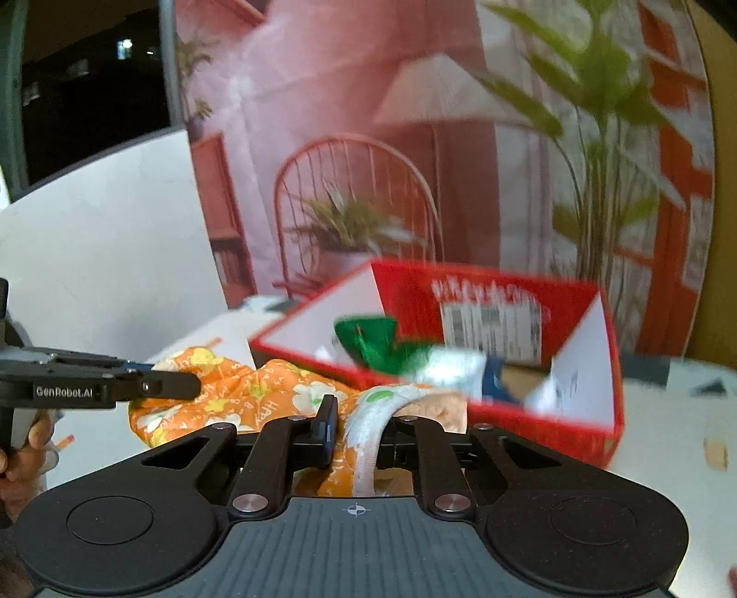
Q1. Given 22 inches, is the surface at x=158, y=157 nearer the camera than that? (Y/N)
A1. N

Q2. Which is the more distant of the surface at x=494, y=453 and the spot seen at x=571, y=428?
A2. the spot seen at x=571, y=428

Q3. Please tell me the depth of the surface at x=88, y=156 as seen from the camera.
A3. about 36.2 inches

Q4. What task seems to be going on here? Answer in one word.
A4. Packing

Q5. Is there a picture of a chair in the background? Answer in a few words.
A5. Yes, there is.

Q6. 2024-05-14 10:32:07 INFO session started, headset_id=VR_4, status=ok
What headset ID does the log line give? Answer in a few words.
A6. VR_4

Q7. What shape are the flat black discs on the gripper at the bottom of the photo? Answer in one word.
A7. Round

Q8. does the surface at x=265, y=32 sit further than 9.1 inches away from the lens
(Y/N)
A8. Y

